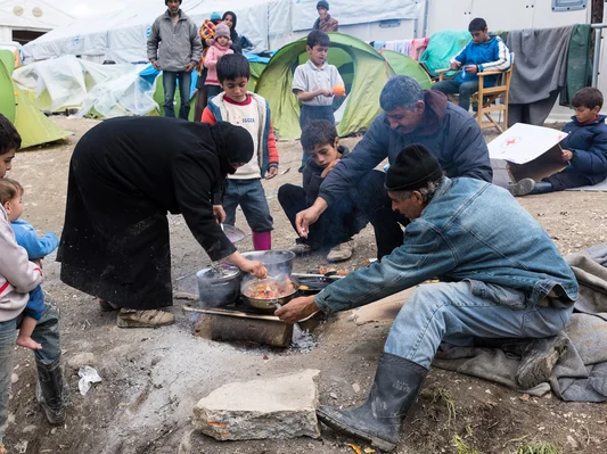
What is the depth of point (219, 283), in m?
3.508
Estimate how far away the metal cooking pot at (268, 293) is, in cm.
327.1
